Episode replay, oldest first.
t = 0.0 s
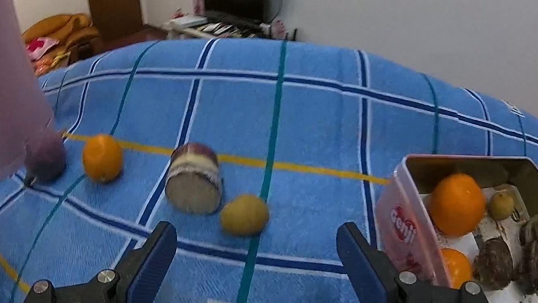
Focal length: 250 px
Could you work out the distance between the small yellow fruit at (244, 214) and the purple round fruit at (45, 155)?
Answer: 183 mm.
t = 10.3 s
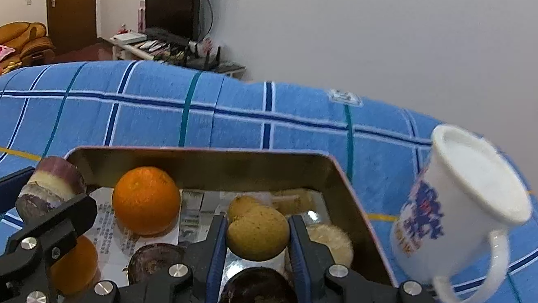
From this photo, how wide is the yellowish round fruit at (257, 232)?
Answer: 28 mm.
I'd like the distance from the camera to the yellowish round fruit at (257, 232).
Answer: 104 mm.
